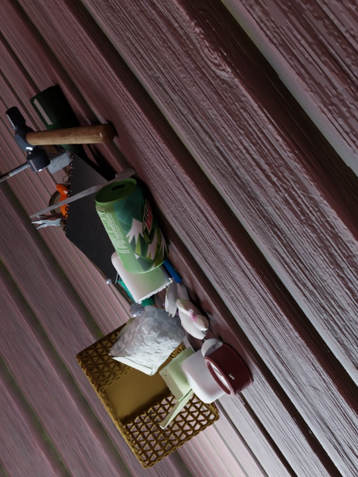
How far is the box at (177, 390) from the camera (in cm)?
124.2
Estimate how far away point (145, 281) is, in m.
1.06
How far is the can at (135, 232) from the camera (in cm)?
100.5
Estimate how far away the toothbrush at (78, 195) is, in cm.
95.5
